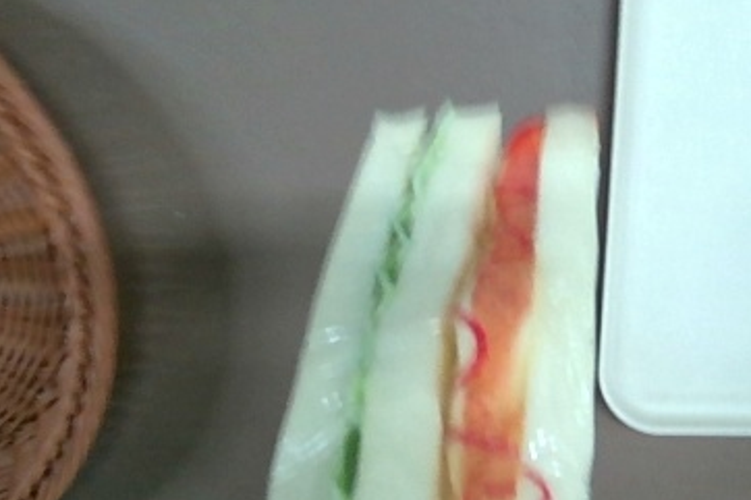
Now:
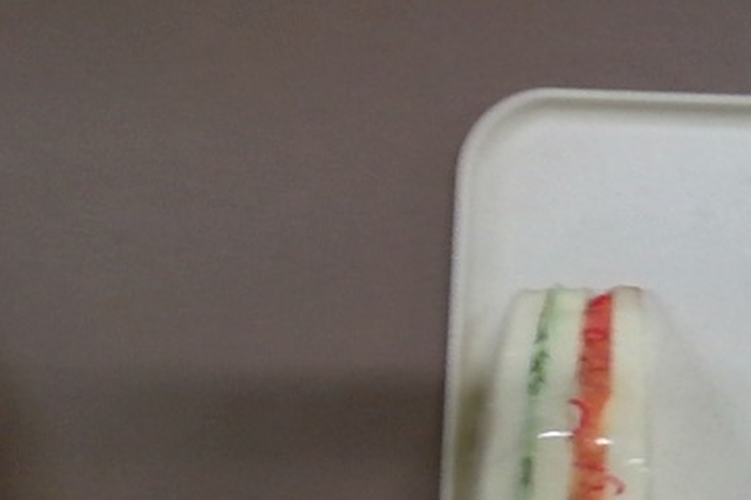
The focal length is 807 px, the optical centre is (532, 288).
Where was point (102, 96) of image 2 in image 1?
out of view
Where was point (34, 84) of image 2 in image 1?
out of view
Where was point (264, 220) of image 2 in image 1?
out of view
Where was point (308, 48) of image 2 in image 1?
out of view
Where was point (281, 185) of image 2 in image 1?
out of view
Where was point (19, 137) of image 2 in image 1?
out of view
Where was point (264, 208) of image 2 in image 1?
out of view
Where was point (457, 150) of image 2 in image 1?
out of view
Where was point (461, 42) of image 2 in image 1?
out of view
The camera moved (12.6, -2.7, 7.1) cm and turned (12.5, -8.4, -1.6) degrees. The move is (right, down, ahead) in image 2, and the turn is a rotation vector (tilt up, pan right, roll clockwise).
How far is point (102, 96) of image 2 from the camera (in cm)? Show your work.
Same point in image 1: out of view, so can't triangulate
Depth by eye ≈ 33.0 cm
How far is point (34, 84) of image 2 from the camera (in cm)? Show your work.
Same point in image 1: out of view, so can't triangulate
Depth by eye ≈ 33.3 cm
